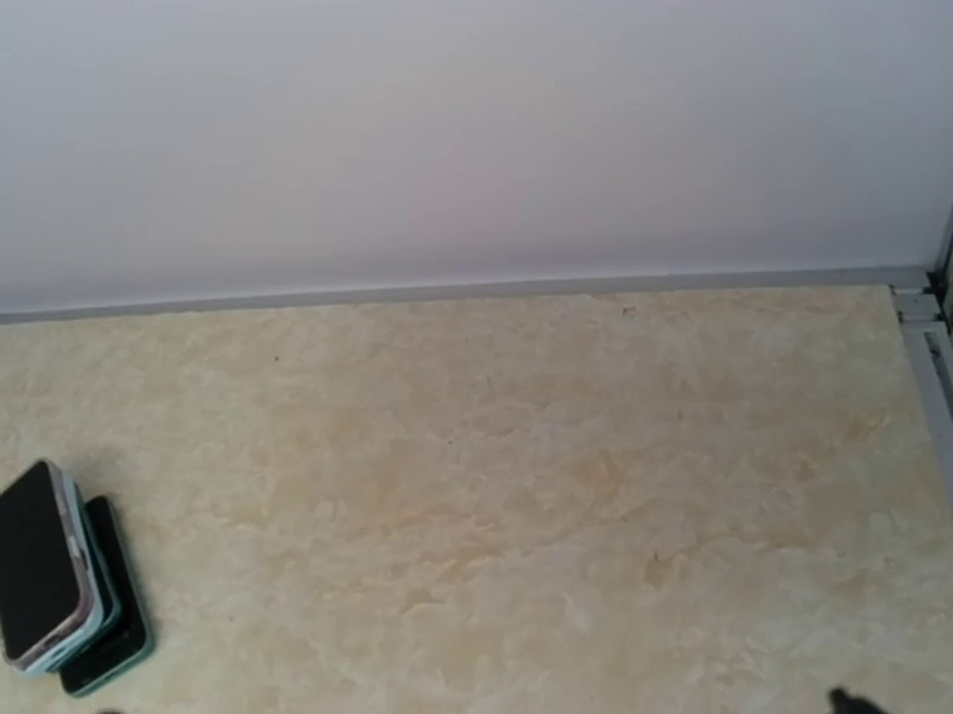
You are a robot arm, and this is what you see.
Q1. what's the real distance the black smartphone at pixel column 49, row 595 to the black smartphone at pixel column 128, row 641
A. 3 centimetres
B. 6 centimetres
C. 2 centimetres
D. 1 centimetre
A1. B

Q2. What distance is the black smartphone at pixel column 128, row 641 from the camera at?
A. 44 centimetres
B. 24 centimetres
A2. A

